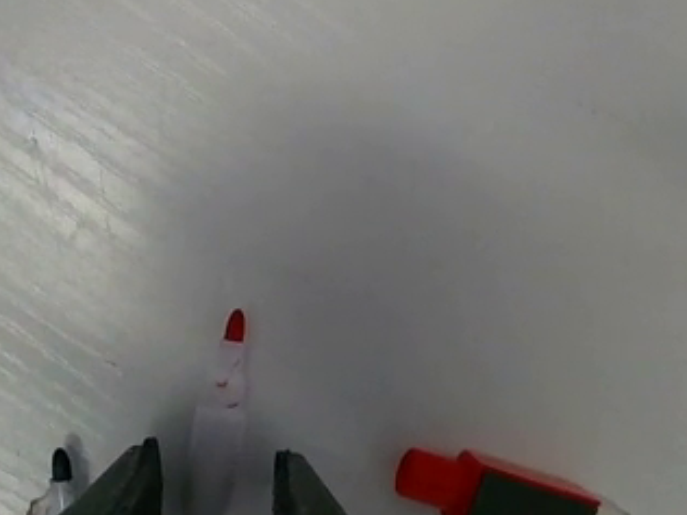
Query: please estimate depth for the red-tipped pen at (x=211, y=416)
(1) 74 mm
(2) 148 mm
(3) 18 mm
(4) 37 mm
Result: (2) 148 mm
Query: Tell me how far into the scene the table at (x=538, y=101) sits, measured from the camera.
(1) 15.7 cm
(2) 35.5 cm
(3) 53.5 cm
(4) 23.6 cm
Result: (1) 15.7 cm
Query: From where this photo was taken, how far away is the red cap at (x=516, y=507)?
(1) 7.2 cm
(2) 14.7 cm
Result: (2) 14.7 cm
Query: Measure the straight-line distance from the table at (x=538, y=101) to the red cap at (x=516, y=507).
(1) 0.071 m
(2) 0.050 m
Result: (1) 0.071 m
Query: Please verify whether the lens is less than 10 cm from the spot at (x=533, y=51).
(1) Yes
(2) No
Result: (2) No
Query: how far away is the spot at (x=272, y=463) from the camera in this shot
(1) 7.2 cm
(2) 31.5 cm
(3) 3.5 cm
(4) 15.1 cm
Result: (4) 15.1 cm
